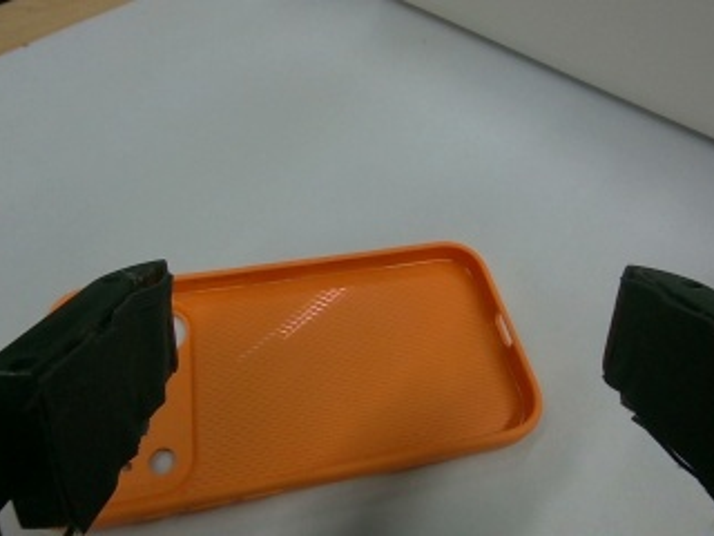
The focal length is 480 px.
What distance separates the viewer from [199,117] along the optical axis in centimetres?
23.2

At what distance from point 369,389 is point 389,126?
133 millimetres

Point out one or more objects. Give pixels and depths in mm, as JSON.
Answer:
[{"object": "rubbery orange phone case", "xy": [342, 369], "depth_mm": 162}]

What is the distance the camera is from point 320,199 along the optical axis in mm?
205

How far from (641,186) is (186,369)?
0.680 feet

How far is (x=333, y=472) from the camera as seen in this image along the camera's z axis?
14.2cm

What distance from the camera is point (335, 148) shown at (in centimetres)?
22.4

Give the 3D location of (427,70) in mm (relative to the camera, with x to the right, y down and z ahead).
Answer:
(38, -107, 262)

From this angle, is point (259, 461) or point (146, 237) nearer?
point (259, 461)

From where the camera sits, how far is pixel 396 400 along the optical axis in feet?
0.52

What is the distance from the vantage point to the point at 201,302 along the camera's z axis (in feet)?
0.56

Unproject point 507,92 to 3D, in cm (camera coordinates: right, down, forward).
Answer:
(7.9, -9.2, 25.5)

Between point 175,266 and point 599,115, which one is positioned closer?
point 175,266

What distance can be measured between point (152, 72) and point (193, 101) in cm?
3.5

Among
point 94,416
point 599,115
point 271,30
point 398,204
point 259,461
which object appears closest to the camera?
point 94,416

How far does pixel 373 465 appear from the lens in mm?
144

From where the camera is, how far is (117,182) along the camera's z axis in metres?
0.21

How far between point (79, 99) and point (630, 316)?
257 millimetres
